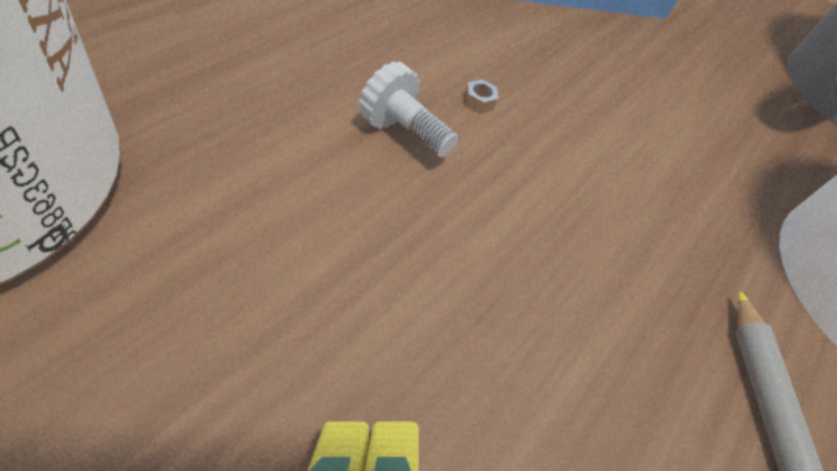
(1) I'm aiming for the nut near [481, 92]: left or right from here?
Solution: Right
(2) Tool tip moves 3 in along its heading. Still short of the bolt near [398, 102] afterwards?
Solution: No
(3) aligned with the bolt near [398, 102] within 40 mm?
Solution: No
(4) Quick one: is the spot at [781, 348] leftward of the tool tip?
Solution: No
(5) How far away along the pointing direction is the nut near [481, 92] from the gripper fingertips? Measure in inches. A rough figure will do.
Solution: Roughly 3 in
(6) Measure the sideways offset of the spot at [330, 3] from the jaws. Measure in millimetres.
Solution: Left 24 mm
